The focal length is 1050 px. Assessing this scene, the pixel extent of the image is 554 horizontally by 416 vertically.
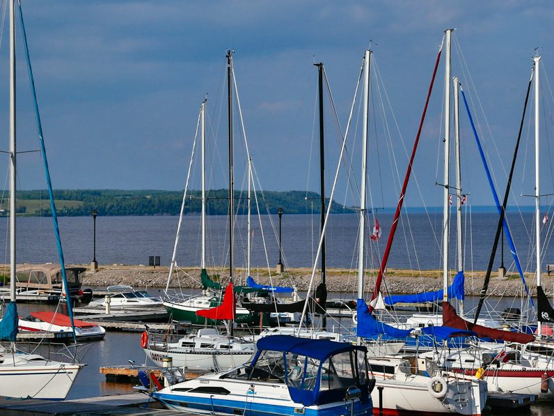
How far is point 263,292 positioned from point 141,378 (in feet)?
90.9

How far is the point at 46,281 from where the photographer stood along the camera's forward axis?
74.9 m

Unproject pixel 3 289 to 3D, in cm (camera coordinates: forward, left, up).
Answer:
(6753, 1717, -514)

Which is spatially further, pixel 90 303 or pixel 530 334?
pixel 90 303

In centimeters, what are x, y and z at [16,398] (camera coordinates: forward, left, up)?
(3046, 740, -544)

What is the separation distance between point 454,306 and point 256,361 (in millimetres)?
16738

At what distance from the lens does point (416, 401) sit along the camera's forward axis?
99.7 ft

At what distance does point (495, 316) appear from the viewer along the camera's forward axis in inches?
2308

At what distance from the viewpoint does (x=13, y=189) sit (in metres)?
35.3

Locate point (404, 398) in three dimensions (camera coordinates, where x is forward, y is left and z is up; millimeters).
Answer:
(30585, -3745, -5584)

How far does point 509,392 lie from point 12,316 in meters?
16.0

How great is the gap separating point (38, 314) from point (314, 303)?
46.1 ft

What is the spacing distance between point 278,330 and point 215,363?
542 centimetres

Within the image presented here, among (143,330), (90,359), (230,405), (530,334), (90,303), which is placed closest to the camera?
(230,405)

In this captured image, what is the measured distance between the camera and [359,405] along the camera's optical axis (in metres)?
27.2

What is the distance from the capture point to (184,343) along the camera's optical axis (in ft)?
133

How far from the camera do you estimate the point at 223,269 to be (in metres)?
78.3

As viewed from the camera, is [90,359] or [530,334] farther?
[90,359]

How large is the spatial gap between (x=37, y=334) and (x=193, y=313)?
880 cm

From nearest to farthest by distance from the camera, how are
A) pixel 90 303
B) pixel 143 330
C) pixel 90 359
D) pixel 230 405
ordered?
1. pixel 230 405
2. pixel 90 359
3. pixel 143 330
4. pixel 90 303

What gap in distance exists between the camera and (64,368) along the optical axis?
3121cm

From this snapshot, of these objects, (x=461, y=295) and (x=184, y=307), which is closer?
(x=461, y=295)

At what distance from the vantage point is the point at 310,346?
27.0 m
